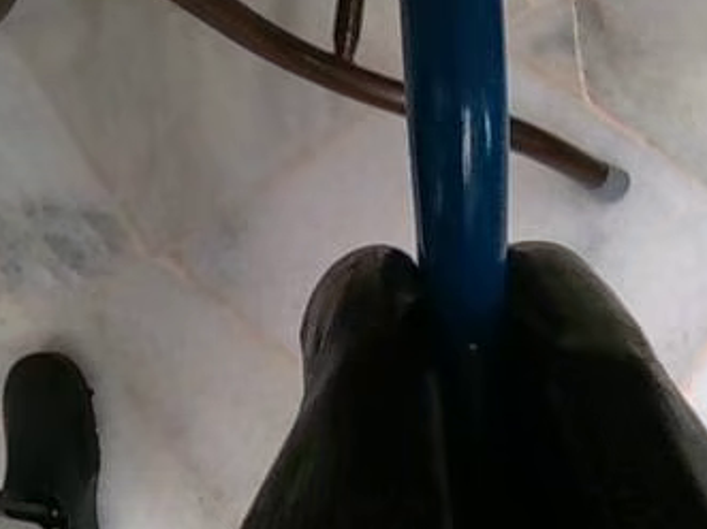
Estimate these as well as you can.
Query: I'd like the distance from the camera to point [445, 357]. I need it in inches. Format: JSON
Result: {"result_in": 3.1}
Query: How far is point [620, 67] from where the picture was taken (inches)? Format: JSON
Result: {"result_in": 25.4}
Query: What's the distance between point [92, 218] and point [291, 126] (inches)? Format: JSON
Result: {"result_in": 6.6}
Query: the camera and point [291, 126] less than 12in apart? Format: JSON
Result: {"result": false}
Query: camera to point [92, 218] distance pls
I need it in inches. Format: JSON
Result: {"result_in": 25.7}
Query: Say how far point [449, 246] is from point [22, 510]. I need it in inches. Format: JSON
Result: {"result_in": 21.5}
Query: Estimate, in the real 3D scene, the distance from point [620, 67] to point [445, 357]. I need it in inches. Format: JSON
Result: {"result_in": 24.2}
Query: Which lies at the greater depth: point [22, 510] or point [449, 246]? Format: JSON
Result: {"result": "point [22, 510]"}
